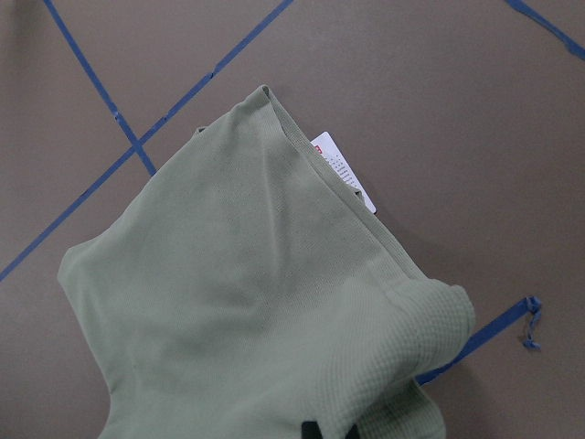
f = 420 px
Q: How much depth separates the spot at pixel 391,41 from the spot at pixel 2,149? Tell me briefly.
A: Depth difference is 179 millimetres.
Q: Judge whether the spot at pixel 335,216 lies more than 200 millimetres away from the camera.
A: Yes.
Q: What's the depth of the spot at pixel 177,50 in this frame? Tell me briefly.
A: 524 millimetres.
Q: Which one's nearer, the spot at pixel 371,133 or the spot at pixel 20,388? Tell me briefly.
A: The spot at pixel 371,133, it seems.
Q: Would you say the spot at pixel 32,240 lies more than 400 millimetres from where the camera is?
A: Yes.
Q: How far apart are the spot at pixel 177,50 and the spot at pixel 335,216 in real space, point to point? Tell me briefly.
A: 300 millimetres
